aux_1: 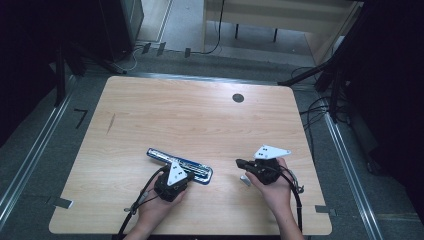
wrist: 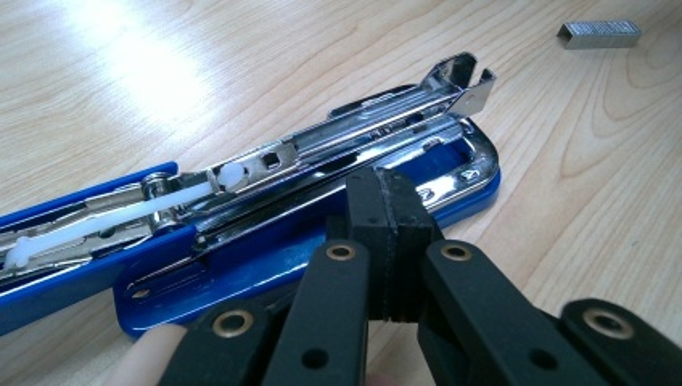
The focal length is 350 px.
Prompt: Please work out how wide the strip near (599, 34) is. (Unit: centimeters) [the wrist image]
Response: 1.3

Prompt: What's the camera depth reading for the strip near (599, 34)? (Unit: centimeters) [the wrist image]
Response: 17.8

